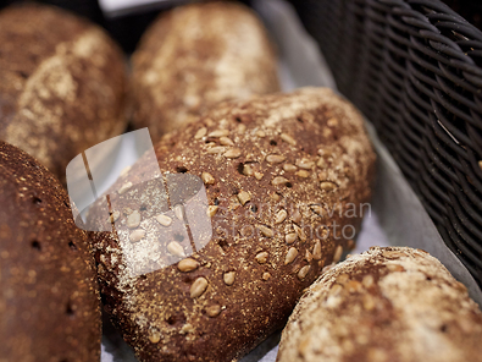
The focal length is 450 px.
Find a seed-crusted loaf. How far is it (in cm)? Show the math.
Position in the image: (249, 230)
Endpoints: (142, 360), (339, 98)
Span in pixels = sqrt((339 - 142)^2 + (360 - 98)^2) = 328 px
Real span ≈ 17.0 cm
Depth = focal length * real span / span in pixels = 450 * 17.0 / 328 = 23.3 cm
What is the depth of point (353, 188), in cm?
27.2
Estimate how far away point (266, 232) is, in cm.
23.2
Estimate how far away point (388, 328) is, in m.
0.188
